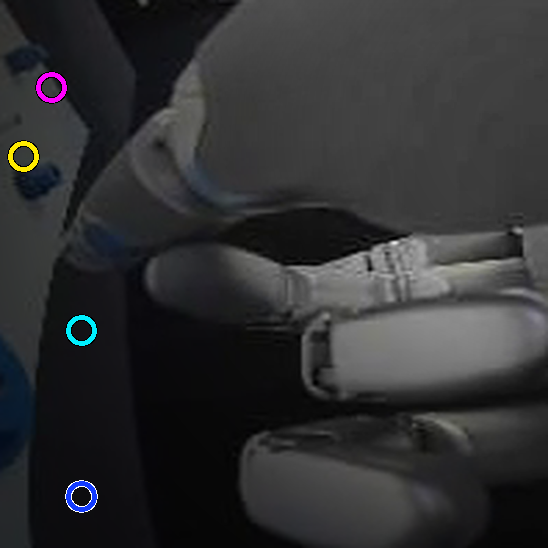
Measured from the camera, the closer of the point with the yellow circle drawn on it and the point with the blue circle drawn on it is the point with the blue circle drawn on it.
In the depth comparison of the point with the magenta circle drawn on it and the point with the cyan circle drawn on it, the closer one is the point with the cyan circle drawn on it.
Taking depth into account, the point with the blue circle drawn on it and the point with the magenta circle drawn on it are 33 centimeters apart.
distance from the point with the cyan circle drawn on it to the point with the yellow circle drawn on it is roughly 12 centimeters
